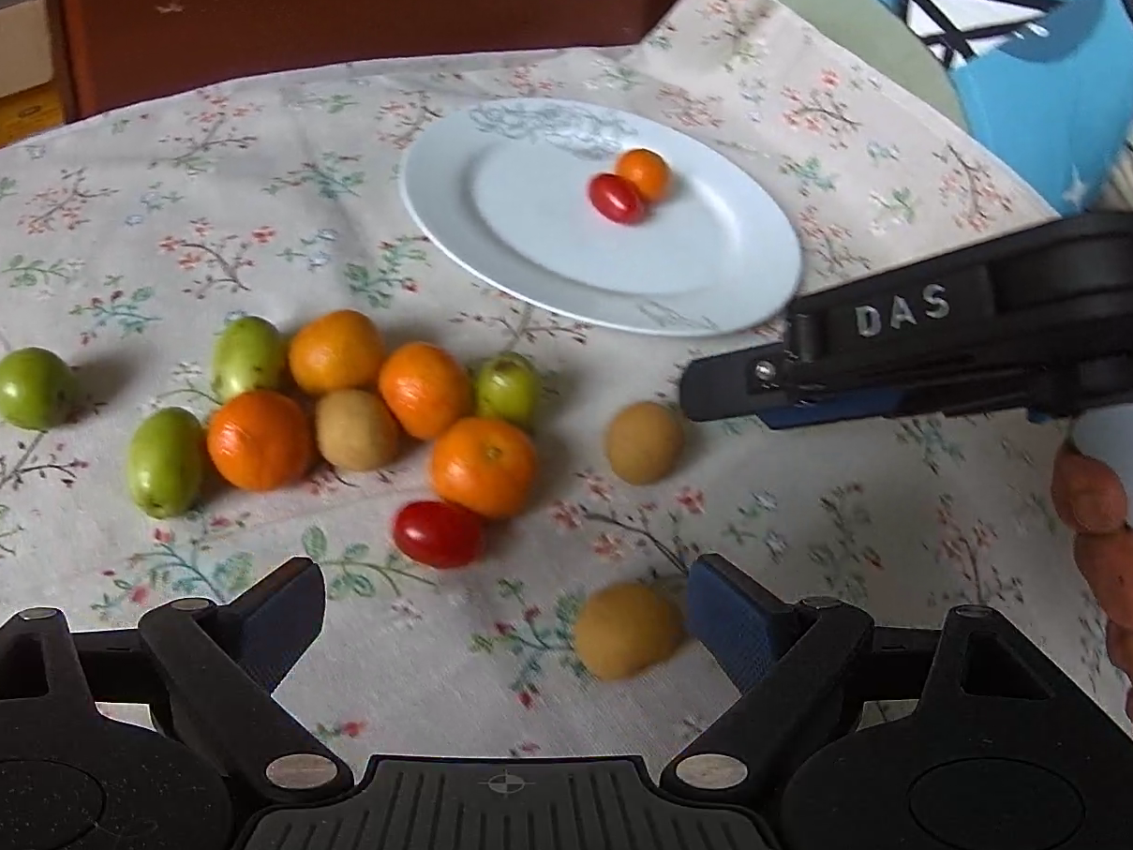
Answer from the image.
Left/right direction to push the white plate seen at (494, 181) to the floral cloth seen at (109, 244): left.
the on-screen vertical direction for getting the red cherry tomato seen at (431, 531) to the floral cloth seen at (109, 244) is up
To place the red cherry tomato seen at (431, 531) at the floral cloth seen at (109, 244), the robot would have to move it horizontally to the left in the image.
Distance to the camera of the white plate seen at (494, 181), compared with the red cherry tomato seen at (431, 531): farther.
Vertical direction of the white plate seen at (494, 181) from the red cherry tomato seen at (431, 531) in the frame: up
